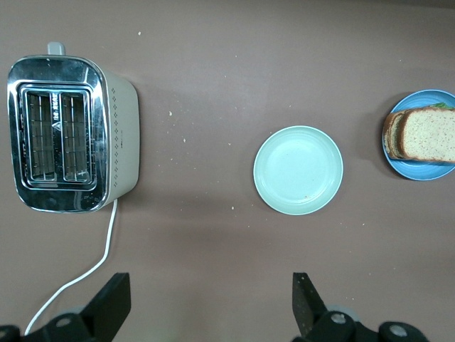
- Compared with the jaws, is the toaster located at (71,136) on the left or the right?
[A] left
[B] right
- A
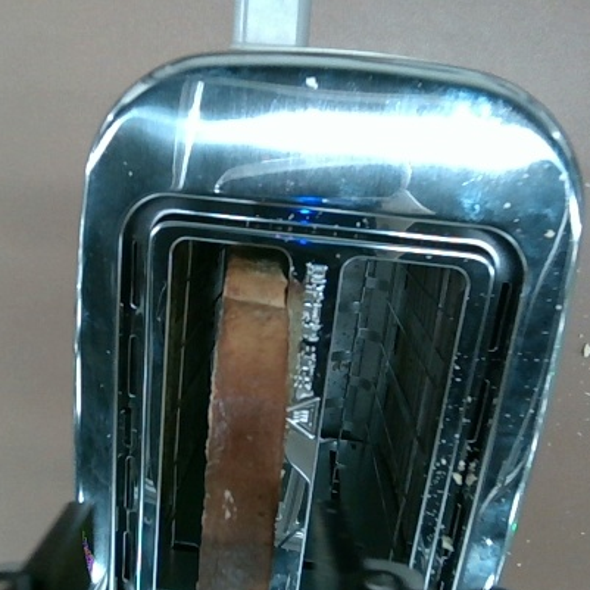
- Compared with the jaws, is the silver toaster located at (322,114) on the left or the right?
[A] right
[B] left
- A
